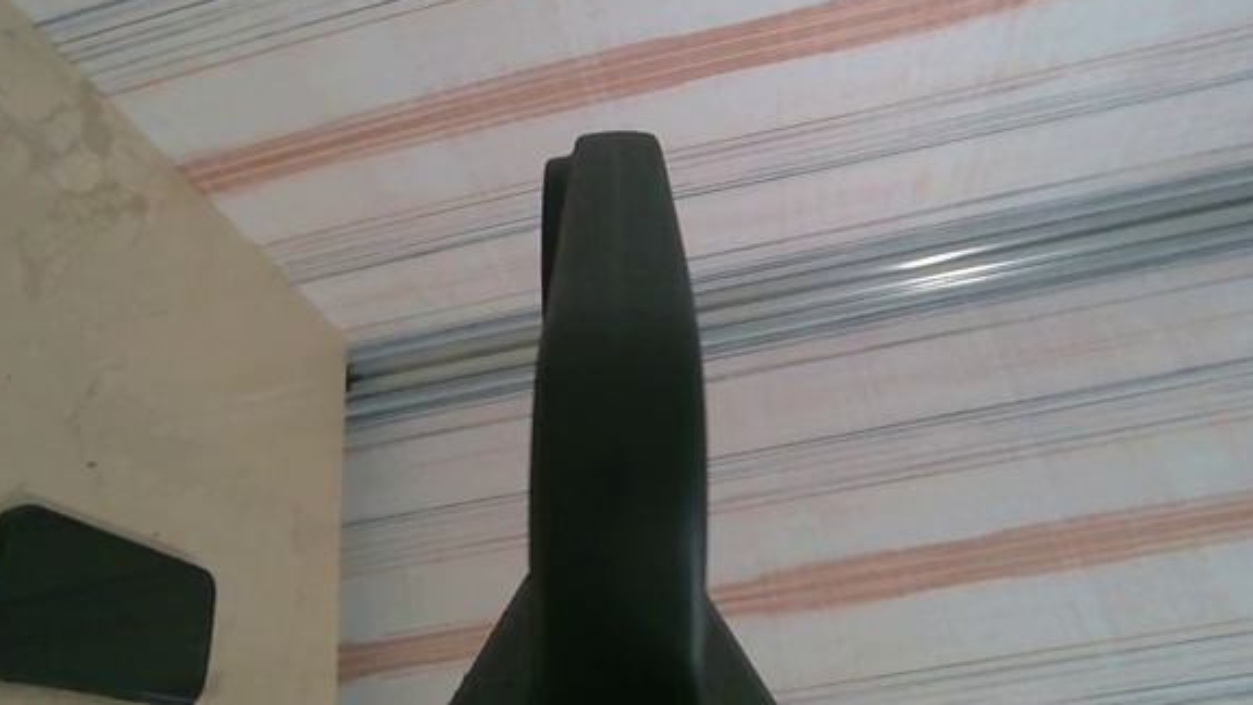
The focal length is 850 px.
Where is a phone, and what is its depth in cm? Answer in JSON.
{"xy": [83, 610], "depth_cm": 40.0}
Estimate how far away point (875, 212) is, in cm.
70.9
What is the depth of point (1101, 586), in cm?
63.7
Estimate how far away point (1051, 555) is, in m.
0.65
